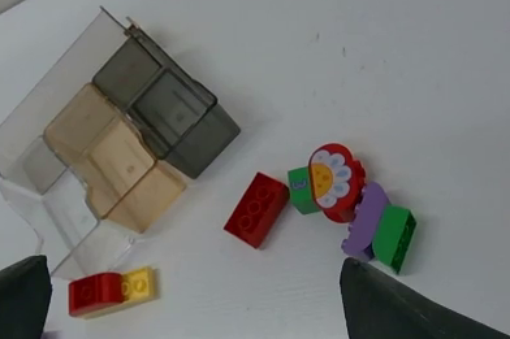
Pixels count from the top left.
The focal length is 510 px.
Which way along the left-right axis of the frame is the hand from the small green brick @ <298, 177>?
left

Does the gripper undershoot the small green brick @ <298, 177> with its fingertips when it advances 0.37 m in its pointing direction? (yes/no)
No

